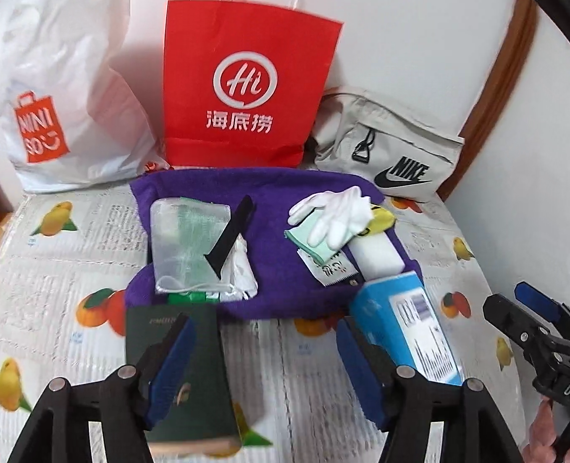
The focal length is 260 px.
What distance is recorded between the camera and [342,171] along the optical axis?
17.38 inches

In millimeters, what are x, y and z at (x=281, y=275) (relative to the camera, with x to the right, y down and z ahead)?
(-4, 51, 301)

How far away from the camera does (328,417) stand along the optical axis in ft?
0.68

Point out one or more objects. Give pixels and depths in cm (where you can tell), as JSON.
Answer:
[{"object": "white glove", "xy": [333, 214], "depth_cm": 30.9}, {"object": "white foam block", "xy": [375, 256], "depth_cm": 31.0}, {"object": "red paper bag", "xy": [245, 88], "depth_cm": 31.4}, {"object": "purple towel", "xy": [270, 223], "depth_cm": 35.2}, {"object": "fruit-print cloth", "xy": [304, 382], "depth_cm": 22.9}, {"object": "dark green booklet", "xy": [182, 374]}]

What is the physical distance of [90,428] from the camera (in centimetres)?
13.1

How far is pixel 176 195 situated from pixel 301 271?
19.4 centimetres

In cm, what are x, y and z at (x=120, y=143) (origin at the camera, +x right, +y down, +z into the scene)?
(-22.2, -12.6, 28.8)

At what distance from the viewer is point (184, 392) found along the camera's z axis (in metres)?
0.14

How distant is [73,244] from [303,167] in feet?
1.34

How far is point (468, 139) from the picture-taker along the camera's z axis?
55.6 cm

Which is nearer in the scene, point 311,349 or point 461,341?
point 311,349

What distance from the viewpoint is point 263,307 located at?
238 mm

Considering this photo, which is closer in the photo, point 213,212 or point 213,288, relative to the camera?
point 213,288

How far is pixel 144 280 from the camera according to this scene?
214 millimetres

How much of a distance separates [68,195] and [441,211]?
0.76 m

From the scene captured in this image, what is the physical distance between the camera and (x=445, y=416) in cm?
5.8

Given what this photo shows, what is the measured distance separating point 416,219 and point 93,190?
58.2 centimetres

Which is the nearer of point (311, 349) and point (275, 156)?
point (311, 349)
